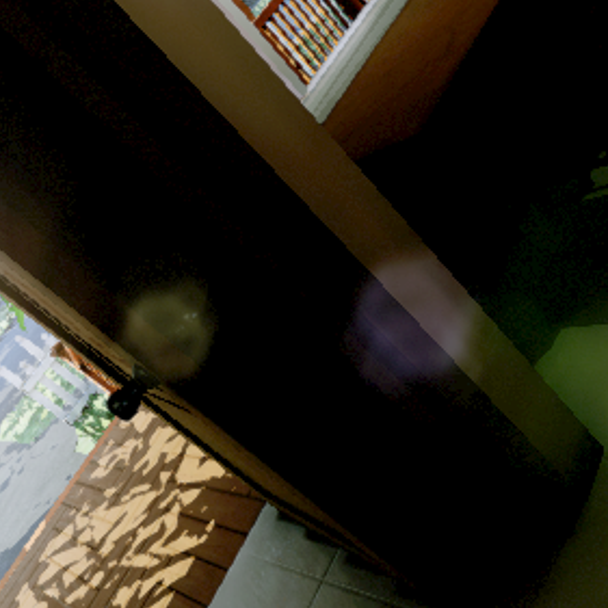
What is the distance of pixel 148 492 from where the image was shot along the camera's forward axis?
11.0ft

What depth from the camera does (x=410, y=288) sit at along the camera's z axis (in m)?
1.41

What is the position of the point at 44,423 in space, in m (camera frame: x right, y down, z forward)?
(-3.43, 1.57, 8.91)

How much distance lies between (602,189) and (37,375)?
6294mm

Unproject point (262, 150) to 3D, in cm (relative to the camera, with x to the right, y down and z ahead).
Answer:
(-8, -27, 123)

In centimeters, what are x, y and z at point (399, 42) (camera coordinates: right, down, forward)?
(33, -93, 251)

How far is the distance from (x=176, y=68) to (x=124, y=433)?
330cm

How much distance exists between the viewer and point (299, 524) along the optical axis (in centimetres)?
238

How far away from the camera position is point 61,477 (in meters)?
6.98

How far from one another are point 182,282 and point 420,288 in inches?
27.5

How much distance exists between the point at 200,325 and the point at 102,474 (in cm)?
284

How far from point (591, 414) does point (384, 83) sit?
1.21m

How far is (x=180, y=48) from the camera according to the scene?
45.6 inches

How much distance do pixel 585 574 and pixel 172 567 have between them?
1.72 meters

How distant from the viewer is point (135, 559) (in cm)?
300

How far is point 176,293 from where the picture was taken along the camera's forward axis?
1.92 metres

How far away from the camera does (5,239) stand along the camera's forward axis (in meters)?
1.18

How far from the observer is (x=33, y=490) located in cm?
741
